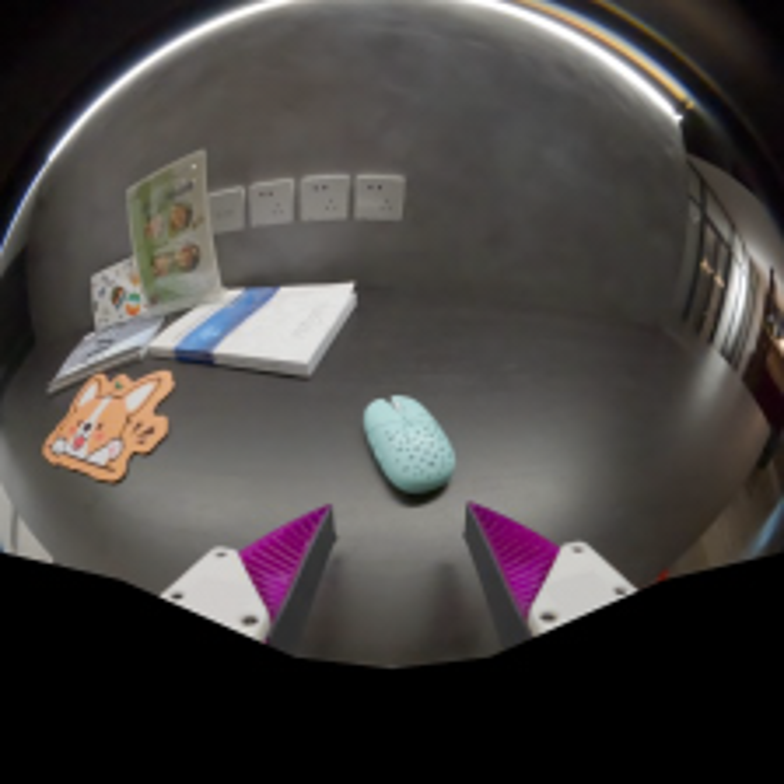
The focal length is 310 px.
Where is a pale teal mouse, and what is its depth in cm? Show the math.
Location: (411, 449)
Endpoints: (380, 457), (440, 428)
Size in pixels = √((440 − 380)² + (457 − 428)²) = 67 px
Actual size ≈ 5.5 cm
Distance = focal length × actual size ÷ size in pixels = 310 × 5.5 ÷ 67 = 25.4 cm
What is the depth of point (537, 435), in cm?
29.2
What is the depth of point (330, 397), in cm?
32.6
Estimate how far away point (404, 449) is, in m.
0.235
